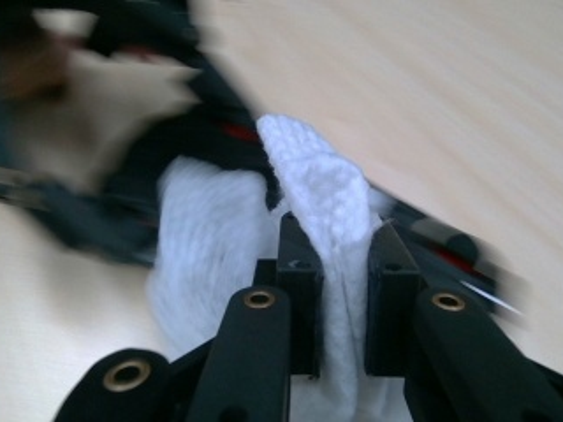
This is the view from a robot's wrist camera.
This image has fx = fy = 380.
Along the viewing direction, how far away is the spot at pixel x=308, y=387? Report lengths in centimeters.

approximately 8.6 cm

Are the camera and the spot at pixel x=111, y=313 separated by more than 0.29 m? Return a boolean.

false

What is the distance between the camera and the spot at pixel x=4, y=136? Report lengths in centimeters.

approximately 11.0 cm

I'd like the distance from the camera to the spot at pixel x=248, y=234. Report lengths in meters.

approximately 0.114 m

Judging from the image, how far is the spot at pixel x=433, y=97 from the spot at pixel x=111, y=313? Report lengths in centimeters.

approximately 19.6 cm

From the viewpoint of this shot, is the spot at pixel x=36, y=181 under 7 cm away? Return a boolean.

false

